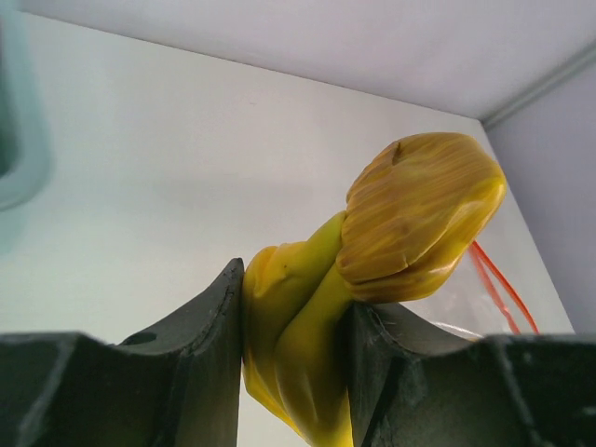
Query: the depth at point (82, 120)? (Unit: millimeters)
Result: 358 millimeters.
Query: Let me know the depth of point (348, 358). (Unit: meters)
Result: 0.108 meters.
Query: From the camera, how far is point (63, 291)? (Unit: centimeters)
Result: 29.4 centimeters.
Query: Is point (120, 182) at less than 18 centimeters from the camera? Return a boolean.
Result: False
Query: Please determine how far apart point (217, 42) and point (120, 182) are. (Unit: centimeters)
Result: 25.1 centimeters.
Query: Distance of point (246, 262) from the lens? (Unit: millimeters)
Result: 388 millimeters.
